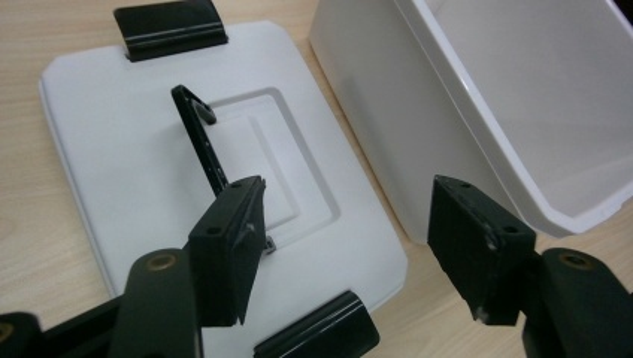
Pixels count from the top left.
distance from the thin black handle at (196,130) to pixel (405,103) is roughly 12.8 centimetres
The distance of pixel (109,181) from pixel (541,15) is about 35.0 centimetres.
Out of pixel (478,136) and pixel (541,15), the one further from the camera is pixel (541,15).
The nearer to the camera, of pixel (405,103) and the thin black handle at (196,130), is the thin black handle at (196,130).
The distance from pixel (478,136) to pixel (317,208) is 11.1 centimetres.
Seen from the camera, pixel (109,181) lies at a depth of 18.8 centimetres.
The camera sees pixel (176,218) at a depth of 19.2 centimetres.
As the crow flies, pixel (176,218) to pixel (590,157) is 31.2 centimetres.
